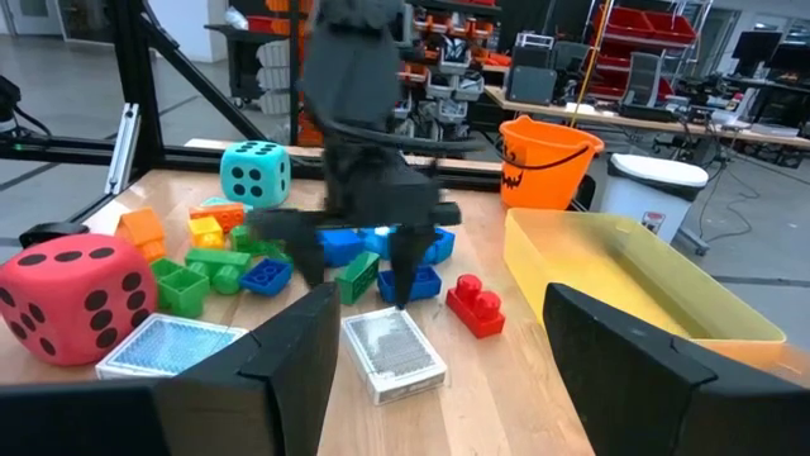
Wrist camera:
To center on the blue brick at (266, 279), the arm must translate left.
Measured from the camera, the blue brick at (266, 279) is 16.3 inches away.
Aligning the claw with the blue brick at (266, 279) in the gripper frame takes 6.1 inches to the left and 5.4 inches down.
